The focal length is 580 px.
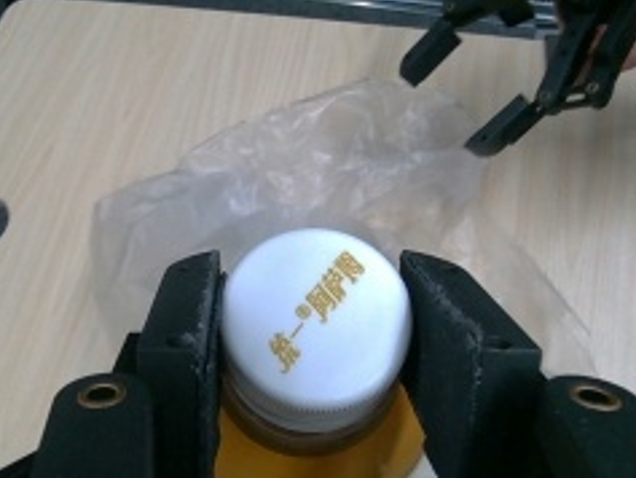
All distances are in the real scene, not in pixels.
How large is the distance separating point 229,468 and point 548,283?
34.7cm

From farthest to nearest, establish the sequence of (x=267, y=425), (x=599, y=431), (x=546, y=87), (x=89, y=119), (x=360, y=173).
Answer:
(x=89, y=119), (x=360, y=173), (x=546, y=87), (x=267, y=425), (x=599, y=431)

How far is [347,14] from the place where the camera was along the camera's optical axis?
1415 mm

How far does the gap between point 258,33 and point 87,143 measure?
0.591 feet

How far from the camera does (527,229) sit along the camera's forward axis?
42.9 centimetres

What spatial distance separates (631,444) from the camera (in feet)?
0.207

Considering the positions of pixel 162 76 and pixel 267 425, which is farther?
pixel 162 76

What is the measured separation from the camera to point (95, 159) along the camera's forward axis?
0.475 m

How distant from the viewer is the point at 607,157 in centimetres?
45.2

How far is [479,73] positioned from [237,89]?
0.198m

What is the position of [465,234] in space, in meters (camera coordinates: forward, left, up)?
(0.423, -0.102, 0.002)

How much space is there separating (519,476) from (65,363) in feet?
1.263

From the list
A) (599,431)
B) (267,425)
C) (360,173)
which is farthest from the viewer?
(360,173)

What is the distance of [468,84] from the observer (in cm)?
48.6

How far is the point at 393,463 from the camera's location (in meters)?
0.098

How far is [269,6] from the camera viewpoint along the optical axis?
1.438 m

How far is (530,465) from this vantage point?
76 millimetres

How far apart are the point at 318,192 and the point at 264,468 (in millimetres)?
330

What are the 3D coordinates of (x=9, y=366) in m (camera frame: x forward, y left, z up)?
(0.399, 0.224, -0.092)

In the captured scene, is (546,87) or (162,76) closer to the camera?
(546,87)

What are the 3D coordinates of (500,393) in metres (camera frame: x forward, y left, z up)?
(0.075, -0.023, -0.020)

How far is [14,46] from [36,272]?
24.5 cm

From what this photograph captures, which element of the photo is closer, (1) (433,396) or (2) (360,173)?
(1) (433,396)
